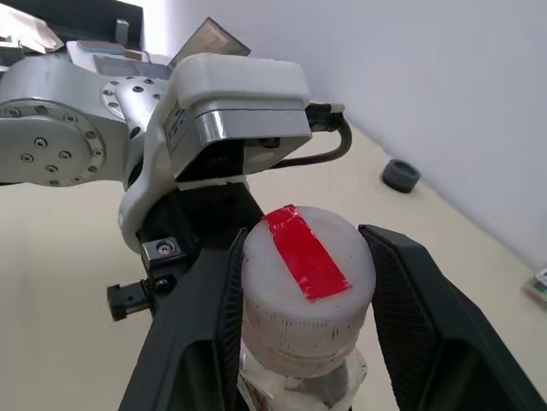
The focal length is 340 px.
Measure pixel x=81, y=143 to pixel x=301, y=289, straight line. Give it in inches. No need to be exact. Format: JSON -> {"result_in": 6}
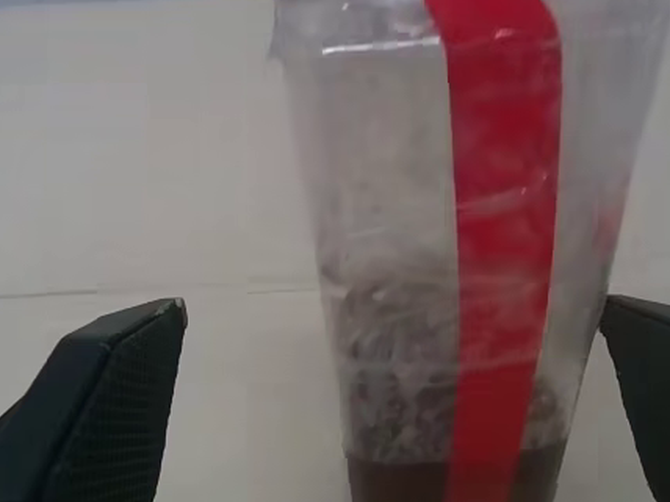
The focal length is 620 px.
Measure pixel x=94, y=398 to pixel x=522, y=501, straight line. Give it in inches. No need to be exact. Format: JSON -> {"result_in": 3}
